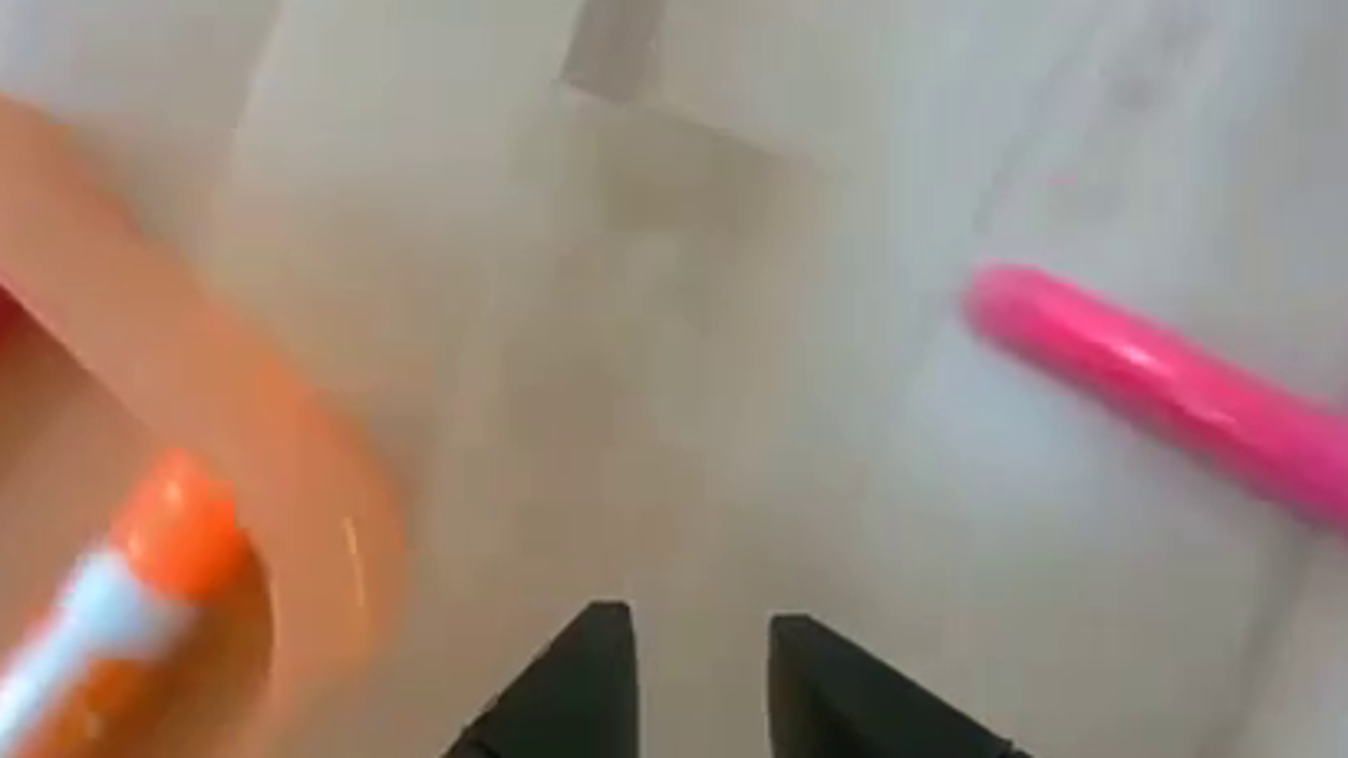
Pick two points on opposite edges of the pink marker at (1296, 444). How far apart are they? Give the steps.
Real span: about 1.4 cm
Opposite edges: (1272, 499), (1315, 402)
Apparent span = sqrt((1315 - 1272)^2 + (499 - 402)^2) = 106 px
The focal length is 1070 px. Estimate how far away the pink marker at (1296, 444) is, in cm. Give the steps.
Depth = focal length * real span / apparent span = 1070 * 1.4 / 106 = 14.1 cm
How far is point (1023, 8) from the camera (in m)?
0.148
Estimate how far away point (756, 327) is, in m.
0.155
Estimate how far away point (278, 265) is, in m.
0.162
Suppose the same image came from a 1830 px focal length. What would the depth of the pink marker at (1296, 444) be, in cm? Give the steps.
Depth = focal length * real span / apparent span = 1830 * 1.4 / 106 = 24.2 cm
